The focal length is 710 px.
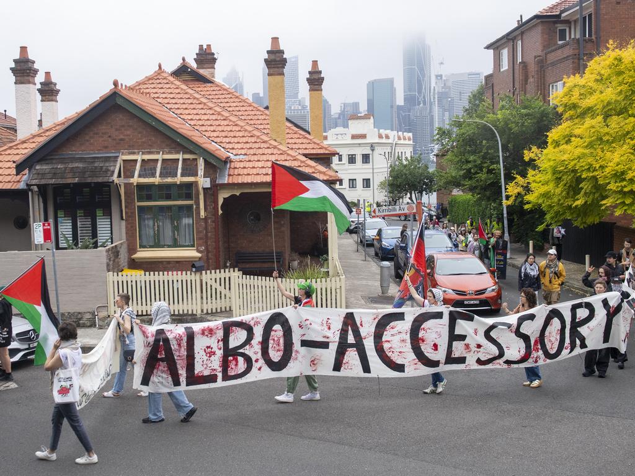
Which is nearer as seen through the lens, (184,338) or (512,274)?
(184,338)

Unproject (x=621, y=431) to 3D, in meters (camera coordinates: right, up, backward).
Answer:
(3.59, -2.28, -8.36)

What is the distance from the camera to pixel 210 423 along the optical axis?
29.5 ft

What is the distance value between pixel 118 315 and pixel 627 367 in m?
7.86

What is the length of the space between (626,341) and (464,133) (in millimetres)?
23089

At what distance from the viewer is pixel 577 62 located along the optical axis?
35.4 m

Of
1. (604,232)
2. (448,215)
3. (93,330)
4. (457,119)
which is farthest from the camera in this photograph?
(448,215)

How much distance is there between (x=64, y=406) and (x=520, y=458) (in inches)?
194

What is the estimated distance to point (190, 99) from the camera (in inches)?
834

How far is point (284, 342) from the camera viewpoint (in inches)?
385

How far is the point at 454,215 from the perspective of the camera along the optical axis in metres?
50.2

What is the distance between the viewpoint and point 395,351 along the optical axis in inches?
391

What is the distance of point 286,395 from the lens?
9805 millimetres

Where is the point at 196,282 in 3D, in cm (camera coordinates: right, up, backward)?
(-265, -97, -1552)

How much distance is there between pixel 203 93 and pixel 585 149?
13.2 metres

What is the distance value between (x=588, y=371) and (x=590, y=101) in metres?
10.8

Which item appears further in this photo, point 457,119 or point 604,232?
point 457,119

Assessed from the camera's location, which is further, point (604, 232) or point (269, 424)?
point (604, 232)

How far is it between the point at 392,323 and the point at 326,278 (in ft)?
17.7

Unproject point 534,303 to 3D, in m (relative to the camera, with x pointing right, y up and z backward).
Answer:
(3.23, -0.97, -10.56)

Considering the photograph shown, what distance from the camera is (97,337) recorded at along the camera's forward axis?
14.5 meters

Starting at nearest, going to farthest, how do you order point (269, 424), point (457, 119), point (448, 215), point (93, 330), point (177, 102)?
point (269, 424) < point (93, 330) < point (177, 102) < point (457, 119) < point (448, 215)

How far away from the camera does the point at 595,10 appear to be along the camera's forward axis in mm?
35438
